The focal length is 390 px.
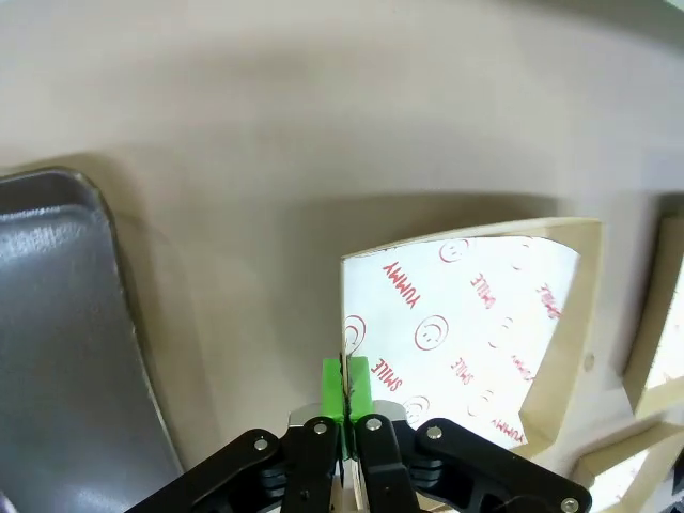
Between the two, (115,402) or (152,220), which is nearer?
(152,220)

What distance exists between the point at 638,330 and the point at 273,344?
0.235 meters

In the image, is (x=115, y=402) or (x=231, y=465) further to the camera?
(x=115, y=402)

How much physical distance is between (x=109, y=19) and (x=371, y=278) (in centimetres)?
16.6

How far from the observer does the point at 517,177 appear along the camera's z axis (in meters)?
0.166

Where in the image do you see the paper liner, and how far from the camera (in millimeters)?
(460, 322), 165 millimeters

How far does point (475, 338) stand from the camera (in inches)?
6.68

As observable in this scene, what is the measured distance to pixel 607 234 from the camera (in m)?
0.179

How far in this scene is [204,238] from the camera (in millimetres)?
165

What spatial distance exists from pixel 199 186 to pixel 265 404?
0.384 feet

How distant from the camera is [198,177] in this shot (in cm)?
15.6

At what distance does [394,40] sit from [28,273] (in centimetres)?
21.6

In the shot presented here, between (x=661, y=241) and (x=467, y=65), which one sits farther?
(x=661, y=241)

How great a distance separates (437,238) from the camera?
144mm

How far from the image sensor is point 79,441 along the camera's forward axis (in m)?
0.197

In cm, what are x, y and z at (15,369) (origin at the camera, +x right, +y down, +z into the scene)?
(-20.9, 6.9, 17.7)

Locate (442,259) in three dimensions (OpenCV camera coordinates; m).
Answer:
(0.041, -0.001, 0.152)

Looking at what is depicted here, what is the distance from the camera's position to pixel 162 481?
0.683 feet
